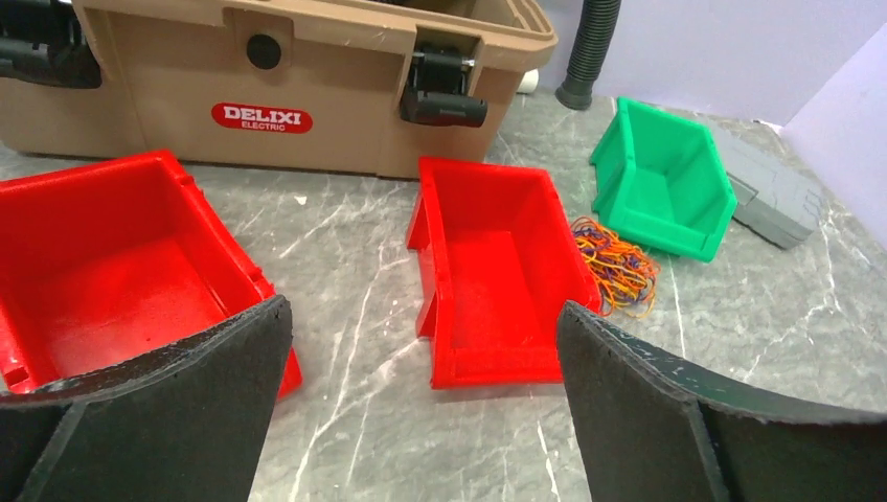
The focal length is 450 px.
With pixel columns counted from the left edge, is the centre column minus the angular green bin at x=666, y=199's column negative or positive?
Negative
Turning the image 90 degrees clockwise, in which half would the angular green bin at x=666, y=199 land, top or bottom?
Bottom
